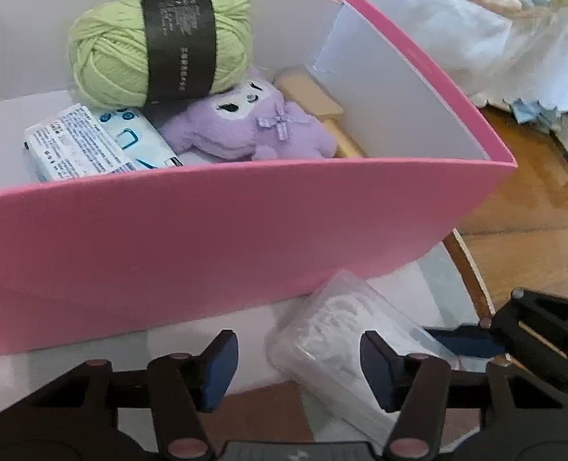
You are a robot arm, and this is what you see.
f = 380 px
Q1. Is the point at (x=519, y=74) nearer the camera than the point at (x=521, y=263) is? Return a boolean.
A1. False

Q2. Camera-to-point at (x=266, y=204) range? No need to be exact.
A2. 0.11 metres.

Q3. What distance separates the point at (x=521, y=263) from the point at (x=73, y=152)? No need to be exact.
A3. 0.38 metres.

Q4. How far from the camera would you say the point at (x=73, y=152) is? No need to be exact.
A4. 0.17 metres.

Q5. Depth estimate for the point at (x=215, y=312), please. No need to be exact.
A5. 0.18 metres.

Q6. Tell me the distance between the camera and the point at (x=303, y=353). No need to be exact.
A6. 0.16 metres.

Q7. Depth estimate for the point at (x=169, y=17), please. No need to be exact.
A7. 0.18 metres.

